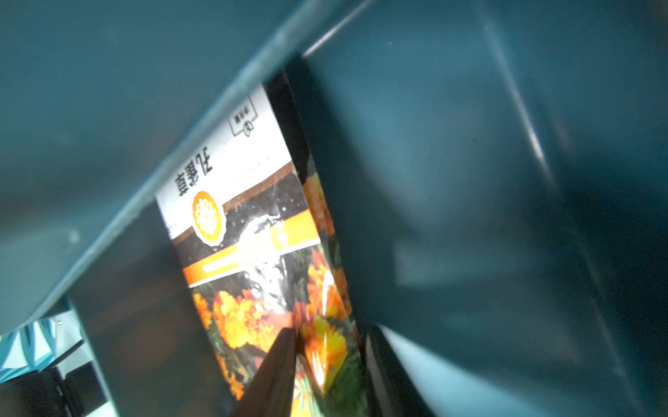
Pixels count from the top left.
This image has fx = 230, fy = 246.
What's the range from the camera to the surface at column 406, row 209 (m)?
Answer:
0.088 m
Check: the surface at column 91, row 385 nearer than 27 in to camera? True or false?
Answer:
true
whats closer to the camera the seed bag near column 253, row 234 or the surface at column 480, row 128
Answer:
the surface at column 480, row 128
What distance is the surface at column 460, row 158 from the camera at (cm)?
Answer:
7.5 cm
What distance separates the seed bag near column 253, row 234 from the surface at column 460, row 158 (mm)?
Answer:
80 mm
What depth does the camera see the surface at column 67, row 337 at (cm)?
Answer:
49.5 cm
